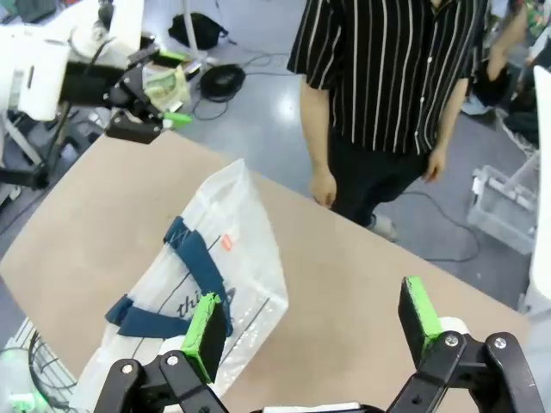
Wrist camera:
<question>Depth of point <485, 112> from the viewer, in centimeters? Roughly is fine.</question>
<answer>168 centimeters</answer>
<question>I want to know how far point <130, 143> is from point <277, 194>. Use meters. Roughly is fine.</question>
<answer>0.48 meters</answer>
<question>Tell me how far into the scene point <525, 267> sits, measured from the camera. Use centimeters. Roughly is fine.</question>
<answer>124 centimeters</answer>
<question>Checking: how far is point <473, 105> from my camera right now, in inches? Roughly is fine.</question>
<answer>66 inches</answer>
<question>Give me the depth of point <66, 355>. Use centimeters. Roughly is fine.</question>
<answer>51 centimeters</answer>
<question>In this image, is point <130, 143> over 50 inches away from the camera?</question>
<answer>No</answer>
